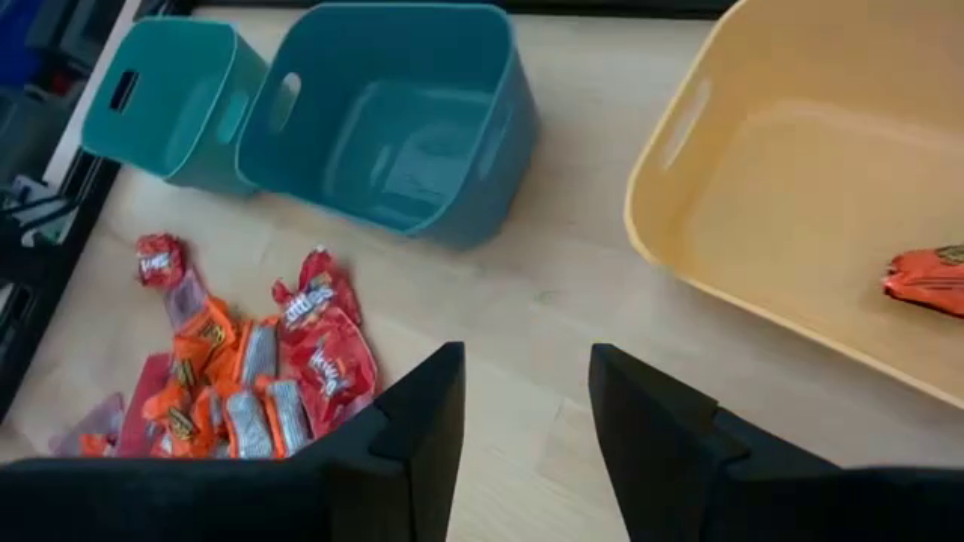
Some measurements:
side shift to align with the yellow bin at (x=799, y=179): Right 15.6 cm
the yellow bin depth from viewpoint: 25.8 cm
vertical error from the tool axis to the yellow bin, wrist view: Up 1.2 cm
